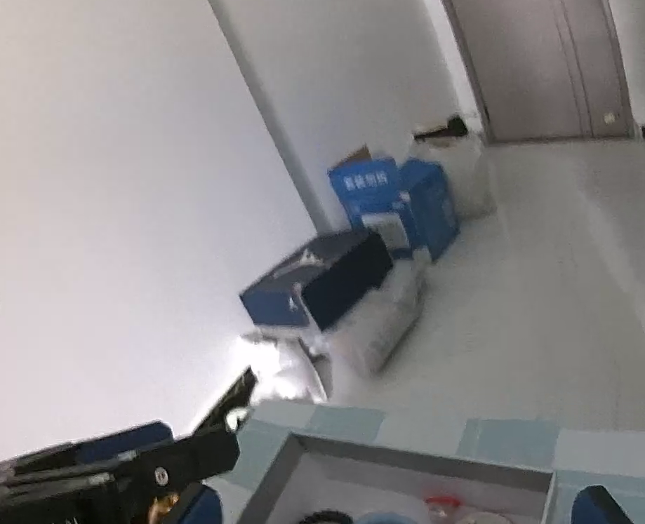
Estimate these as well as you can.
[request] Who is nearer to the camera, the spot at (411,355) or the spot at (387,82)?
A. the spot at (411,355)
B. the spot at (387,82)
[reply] A
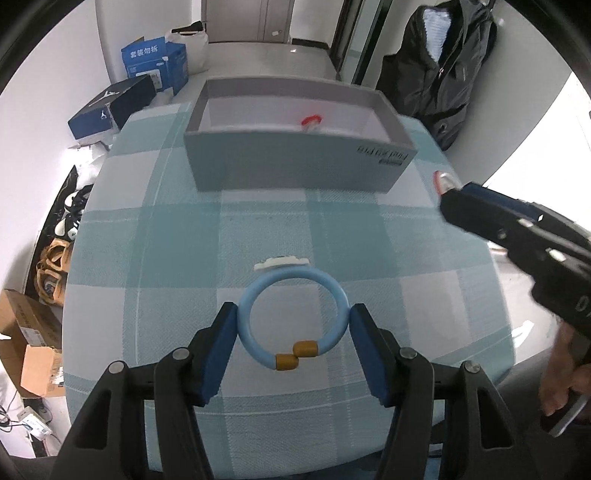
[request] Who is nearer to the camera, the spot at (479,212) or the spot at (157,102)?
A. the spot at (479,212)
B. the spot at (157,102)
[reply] A
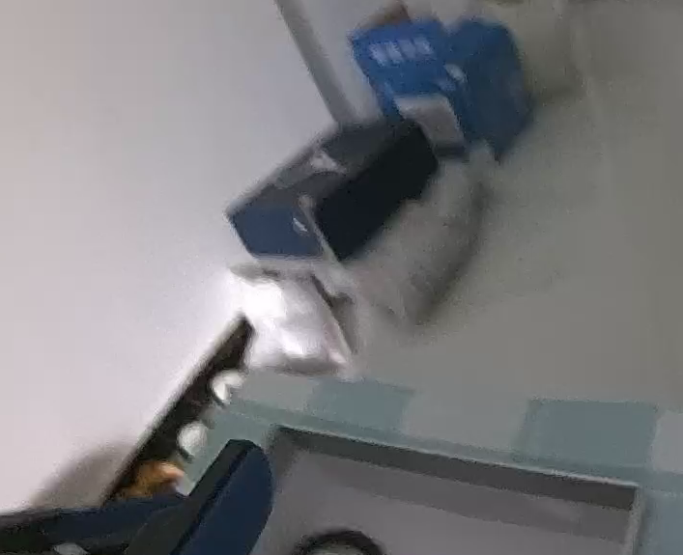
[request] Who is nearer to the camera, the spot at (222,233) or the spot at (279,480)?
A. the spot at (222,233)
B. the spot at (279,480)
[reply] B
